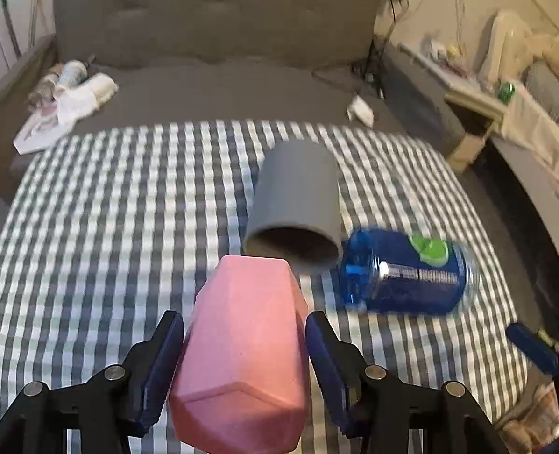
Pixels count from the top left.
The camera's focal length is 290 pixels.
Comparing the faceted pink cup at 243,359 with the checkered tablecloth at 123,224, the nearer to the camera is the faceted pink cup.
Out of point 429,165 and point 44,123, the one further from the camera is point 44,123.
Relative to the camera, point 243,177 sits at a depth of 28.8 cm.
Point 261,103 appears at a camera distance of 74.6 cm.
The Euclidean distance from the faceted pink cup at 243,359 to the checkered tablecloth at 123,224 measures 19.7 cm.
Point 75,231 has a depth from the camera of 21.8 cm.
